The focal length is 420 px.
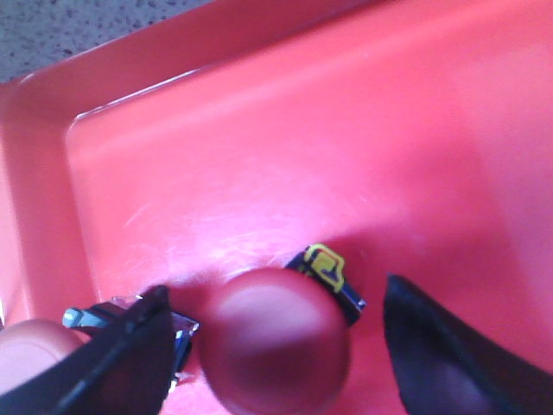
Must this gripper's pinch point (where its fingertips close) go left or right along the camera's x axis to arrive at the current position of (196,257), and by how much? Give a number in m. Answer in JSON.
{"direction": "left", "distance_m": 0.037}

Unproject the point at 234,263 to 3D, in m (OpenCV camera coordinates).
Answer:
(-0.017, 0.028, 0.184)

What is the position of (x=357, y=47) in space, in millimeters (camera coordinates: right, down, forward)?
(37, -66, 187)

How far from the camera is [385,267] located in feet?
0.567

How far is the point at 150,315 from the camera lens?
9.8 cm

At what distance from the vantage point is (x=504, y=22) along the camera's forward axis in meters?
0.178

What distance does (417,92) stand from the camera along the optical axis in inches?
7.11

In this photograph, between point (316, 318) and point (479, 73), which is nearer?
point (316, 318)

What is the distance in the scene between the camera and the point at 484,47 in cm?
17.8

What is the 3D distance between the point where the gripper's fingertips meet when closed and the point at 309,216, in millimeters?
70

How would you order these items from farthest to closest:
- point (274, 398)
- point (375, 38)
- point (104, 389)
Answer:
point (375, 38) → point (274, 398) → point (104, 389)

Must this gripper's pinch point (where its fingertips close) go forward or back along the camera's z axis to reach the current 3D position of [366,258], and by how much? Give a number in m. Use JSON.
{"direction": "forward", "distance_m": 0.058}

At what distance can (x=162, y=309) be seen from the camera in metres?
0.106

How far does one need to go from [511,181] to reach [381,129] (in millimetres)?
54

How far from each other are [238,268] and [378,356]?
0.220 ft

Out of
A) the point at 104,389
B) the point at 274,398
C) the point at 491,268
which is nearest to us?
the point at 104,389

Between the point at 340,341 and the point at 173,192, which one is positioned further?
the point at 173,192

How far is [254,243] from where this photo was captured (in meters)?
0.184

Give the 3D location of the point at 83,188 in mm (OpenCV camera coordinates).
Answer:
(-90, -4, 202)

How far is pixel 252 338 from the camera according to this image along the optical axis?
0.340 ft

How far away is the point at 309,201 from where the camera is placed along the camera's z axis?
0.182 metres

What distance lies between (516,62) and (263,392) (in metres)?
0.161

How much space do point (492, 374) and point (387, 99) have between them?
133 millimetres

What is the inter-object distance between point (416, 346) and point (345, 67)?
0.424 ft

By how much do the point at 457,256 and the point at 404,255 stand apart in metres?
0.020

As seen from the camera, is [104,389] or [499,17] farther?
[499,17]

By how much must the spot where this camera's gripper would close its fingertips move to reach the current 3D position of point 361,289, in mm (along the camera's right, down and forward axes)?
(33, 5, 57)
